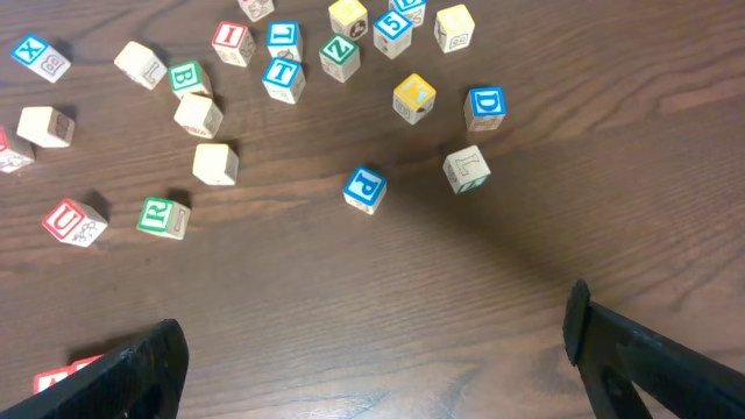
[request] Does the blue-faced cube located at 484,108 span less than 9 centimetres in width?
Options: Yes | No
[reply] Yes
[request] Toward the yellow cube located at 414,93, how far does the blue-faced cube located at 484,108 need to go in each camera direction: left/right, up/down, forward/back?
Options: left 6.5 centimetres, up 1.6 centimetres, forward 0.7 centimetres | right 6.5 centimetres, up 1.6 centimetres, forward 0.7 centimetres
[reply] left 6.5 centimetres, up 1.6 centimetres, forward 0.7 centimetres
